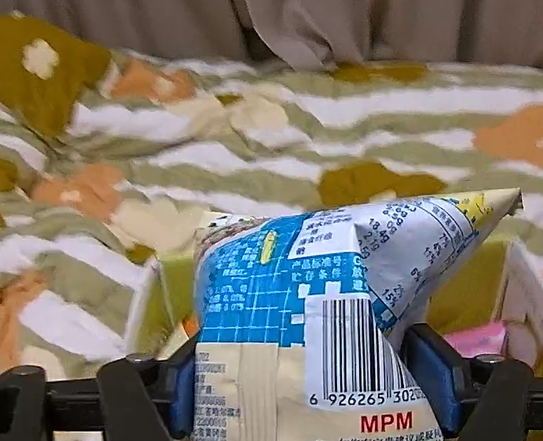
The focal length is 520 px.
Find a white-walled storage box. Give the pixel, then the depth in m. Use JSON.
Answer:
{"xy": [528, 286], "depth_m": 0.300}

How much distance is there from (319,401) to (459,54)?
1383mm

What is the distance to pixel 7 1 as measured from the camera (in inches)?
49.06

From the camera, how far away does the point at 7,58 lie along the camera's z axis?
943mm

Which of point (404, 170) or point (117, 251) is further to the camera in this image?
point (404, 170)

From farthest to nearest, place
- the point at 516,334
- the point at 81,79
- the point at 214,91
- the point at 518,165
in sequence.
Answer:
the point at 214,91 > the point at 81,79 > the point at 518,165 > the point at 516,334

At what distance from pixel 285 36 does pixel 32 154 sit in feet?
2.074

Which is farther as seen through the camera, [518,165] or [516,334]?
[518,165]

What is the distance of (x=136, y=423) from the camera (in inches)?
3.13

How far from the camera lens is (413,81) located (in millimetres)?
1103

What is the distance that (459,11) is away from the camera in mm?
1191

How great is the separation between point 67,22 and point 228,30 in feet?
1.524

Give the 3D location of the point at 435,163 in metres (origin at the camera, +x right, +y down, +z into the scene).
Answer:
(0.287, -0.100, 0.883)

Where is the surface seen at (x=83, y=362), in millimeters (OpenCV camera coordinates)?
(-220, 163, 560)

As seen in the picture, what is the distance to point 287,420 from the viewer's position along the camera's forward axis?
107 mm

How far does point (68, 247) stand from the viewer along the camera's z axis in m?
0.710

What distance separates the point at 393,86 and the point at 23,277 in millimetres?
821

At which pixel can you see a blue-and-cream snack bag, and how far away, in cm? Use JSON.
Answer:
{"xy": [326, 293], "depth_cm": 11.7}

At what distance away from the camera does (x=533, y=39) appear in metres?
1.202
